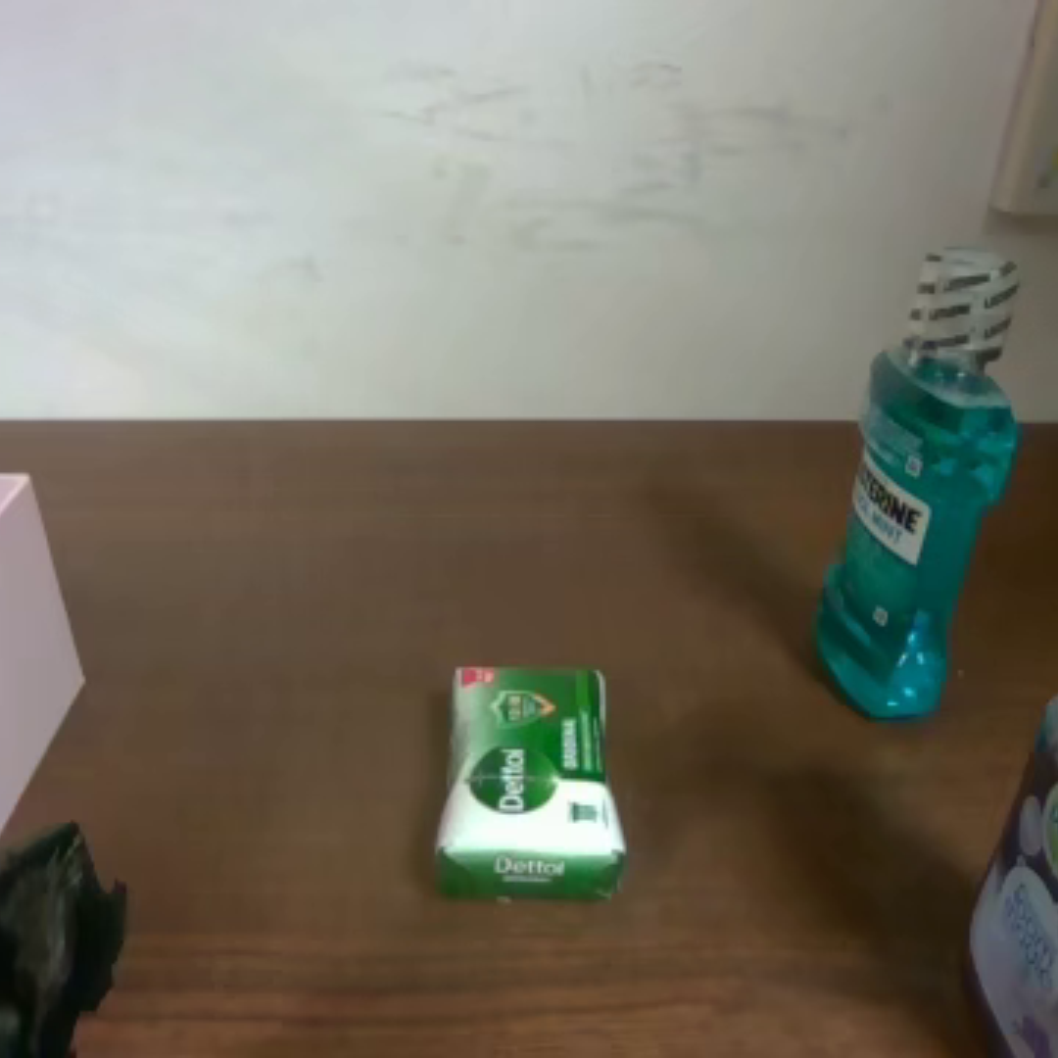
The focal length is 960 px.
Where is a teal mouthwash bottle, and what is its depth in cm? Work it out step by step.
Location: (938, 421)
Edges: (877, 714), (977, 252)
Apparent size = √((977 - 877)² + (714 - 252)²) = 473 px
Physical size ≈ 17.6 cm
Depth = focal length × physical size / apparent size = 960 × 17.6 / 473 = 35.7 cm
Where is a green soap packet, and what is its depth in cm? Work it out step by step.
Location: (527, 847)
Edges: (451, 783), (606, 783)
Apparent size = 606 - 451 = 155 px
Physical size ≈ 4.9 cm
Depth = focal length × physical size / apparent size = 960 × 4.9 / 155 = 30.3 cm
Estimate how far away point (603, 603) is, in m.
0.447
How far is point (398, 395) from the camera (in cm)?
61.8
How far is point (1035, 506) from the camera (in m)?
0.556
